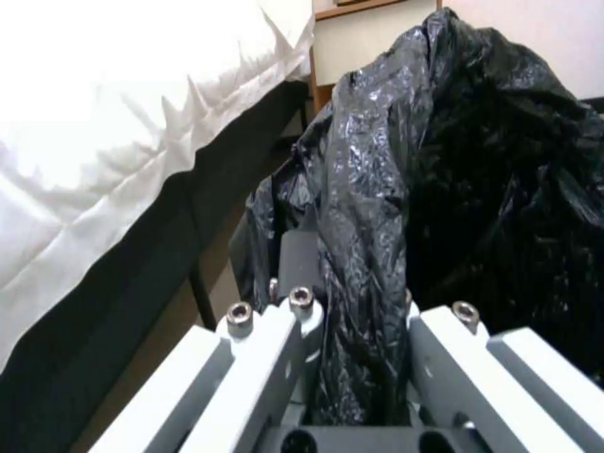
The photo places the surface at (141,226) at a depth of 418 mm.
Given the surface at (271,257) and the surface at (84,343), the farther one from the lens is the surface at (84,343).
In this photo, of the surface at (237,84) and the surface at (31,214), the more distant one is the surface at (237,84).
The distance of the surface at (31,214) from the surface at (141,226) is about 188 mm.
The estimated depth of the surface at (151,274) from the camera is 439 mm.
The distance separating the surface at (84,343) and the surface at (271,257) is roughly 313 mm.
